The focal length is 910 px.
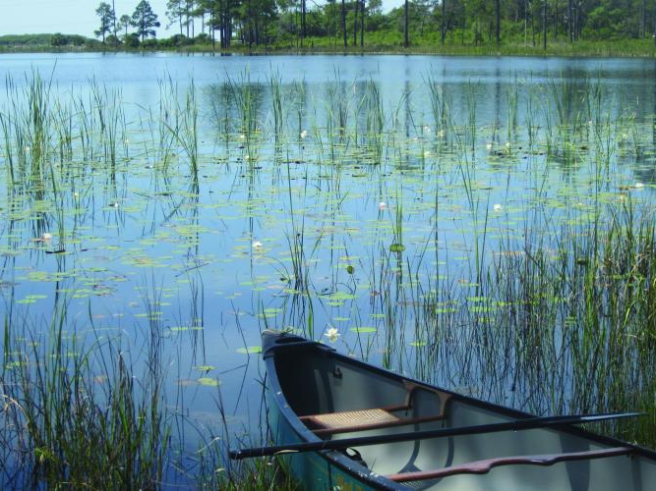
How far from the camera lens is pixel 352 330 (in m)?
5.46

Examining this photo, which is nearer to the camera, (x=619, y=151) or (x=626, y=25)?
(x=619, y=151)

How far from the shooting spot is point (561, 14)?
71.5 meters

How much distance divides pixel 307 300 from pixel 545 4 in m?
61.0

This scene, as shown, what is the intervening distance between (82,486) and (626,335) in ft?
8.96

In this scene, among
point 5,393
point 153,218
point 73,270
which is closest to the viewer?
point 5,393

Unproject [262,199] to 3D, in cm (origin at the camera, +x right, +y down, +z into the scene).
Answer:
(-64, -44, 889)

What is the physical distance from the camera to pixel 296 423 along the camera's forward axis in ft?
11.1

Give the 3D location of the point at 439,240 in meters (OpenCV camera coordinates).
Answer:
(0.88, -0.04, 7.21)

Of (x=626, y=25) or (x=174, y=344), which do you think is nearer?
(x=174, y=344)

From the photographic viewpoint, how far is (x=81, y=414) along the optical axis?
142 inches

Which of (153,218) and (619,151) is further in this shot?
(619,151)

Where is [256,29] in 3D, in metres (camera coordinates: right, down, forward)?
(-5.94, -17.86, 75.70)

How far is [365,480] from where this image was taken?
9.43 ft

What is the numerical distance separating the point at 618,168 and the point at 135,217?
5.34m

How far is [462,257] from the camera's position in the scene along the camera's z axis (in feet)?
22.0

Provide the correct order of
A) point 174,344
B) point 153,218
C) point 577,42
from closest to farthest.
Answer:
point 174,344 → point 153,218 → point 577,42

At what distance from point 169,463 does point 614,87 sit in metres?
18.9

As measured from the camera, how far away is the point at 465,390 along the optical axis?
4742mm

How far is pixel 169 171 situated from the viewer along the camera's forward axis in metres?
10.4

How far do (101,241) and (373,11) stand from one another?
75513 millimetres

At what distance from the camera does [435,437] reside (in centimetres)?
327

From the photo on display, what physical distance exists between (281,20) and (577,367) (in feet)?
250
